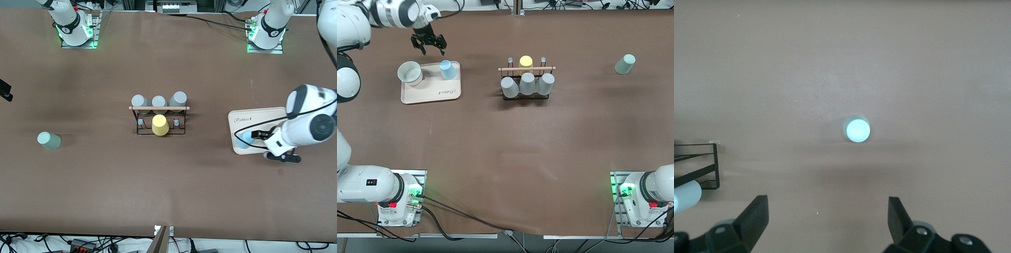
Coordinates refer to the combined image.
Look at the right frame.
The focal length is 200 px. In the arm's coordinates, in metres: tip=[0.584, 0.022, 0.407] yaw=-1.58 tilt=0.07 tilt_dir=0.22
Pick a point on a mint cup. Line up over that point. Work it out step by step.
Mint cup: at (858, 129)
Spot straight below the gripper: (840, 141)
Error right in the picture ~ 0.044 m
Error up in the picture ~ 0.037 m
Picture right, in the arm's axes = (cos(yaw), sin(yaw)) = (cos(-1.58), sin(-1.58)) = (-0.009, -1.000)
Picture up, in the arm's axes = (-sin(yaw), cos(yaw)) = (1.000, -0.009)
Move = error right * picture right + error up * picture up = 0.044 * (-0.009, -1.000) + 0.037 * (1.000, -0.009) = (0.037, -0.044) m
Target = tip + move = (0.584, 0.022) + (0.037, -0.044) = (0.621, -0.022) m
Distance to move = sqrt(0.037**2 + (-0.044)**2) = 0.057 m
Lined up before the move (within 0.02 m)? 0.057 >= 0.02, so no
